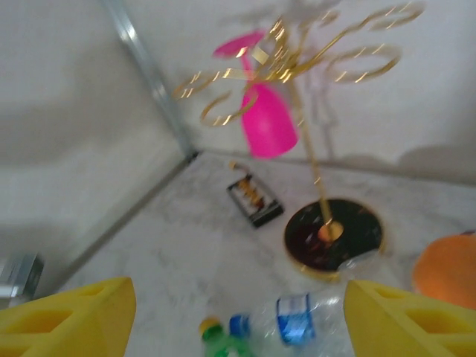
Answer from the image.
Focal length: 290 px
Question: To line the orange toy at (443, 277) up horizontally with the blue cap at (239, 321) in the image, which way should it slide, right or left?
A. right B. left
Answer: B.

Question: If the blue cap at (239, 321) were nudged slightly to the right in the image, would the gap between it and the orange toy in the photo shrink?
A. no B. yes
Answer: B.

